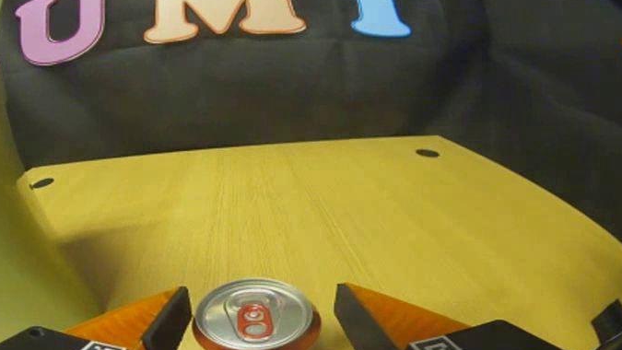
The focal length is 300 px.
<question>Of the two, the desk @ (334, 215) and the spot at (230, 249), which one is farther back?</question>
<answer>The desk @ (334, 215) is deeper.</answer>
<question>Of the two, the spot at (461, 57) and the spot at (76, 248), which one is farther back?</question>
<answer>The spot at (461, 57) is deeper.</answer>
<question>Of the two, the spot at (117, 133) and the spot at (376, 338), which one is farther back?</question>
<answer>The spot at (117, 133) is deeper.</answer>
